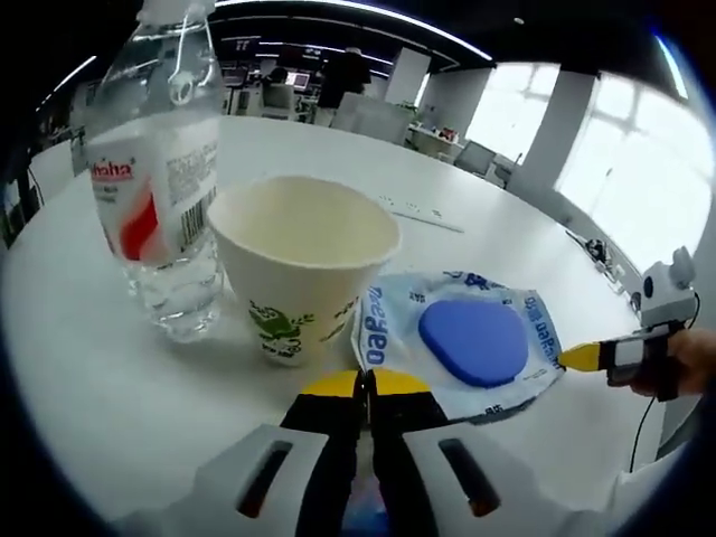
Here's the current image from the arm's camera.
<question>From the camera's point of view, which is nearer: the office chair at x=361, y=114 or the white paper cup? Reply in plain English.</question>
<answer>That would be the white paper cup.</answer>
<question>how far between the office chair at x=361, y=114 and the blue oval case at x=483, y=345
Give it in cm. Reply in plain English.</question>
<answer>Approximately 144.2 cm.</answer>
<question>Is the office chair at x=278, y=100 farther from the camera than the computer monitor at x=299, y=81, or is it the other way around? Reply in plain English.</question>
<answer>Looks like the computer monitor.</answer>
